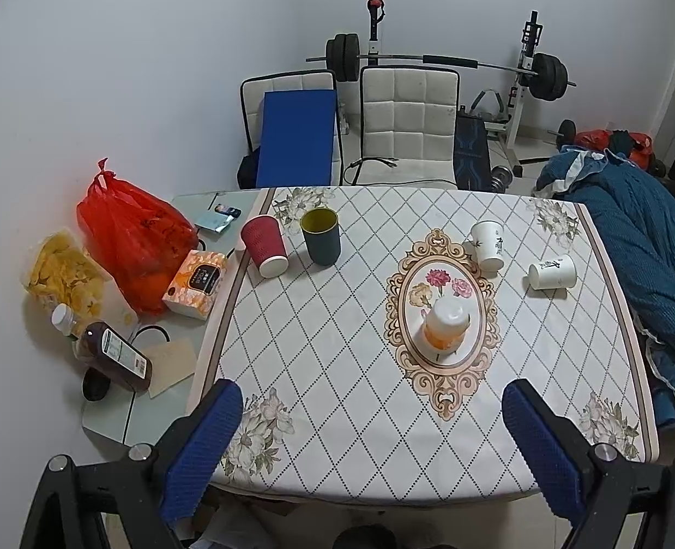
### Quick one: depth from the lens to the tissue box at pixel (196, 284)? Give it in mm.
632 millimeters

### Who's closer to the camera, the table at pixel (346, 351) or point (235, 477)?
point (235, 477)

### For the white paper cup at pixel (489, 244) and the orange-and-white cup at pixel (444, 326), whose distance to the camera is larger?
the white paper cup

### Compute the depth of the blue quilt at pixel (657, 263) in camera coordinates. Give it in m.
0.963 meters

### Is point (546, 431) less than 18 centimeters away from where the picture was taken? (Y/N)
Y

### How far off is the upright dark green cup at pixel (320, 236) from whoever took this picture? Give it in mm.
624 millimeters

